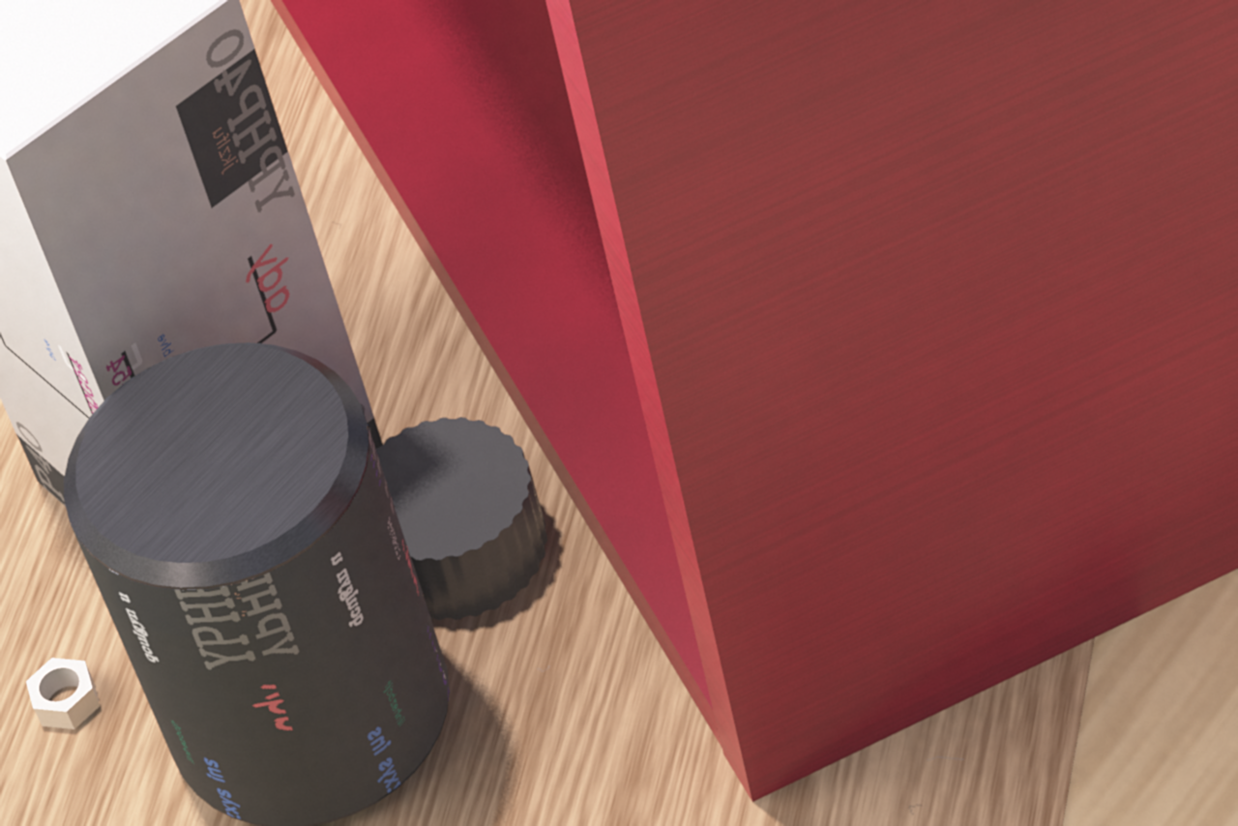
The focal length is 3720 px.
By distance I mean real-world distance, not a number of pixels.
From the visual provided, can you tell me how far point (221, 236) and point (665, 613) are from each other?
0.485 feet

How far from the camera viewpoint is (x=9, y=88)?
0.86 meters

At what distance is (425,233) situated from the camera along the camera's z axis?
1.04 meters

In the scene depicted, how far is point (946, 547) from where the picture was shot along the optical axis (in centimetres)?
88.6

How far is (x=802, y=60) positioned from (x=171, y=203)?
20.6 centimetres

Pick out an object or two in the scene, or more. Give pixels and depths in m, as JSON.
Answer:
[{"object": "can", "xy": [260, 582], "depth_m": 0.860}]

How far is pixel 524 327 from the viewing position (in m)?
1.01

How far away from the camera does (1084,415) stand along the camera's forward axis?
874 millimetres

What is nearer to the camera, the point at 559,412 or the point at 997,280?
the point at 997,280

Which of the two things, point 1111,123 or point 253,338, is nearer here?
point 1111,123

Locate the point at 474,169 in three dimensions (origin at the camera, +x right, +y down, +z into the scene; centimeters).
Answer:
(-4.1, -6.9, 105.5)

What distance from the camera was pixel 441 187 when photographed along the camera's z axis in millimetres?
1052

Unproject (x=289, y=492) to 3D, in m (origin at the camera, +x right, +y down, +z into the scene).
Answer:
(-0.077, 0.019, 0.867)

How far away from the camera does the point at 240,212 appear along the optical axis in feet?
3.00

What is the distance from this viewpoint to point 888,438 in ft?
2.78

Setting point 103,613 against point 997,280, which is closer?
point 997,280

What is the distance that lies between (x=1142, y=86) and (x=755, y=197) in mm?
93

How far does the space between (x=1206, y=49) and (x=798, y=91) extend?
0.335ft
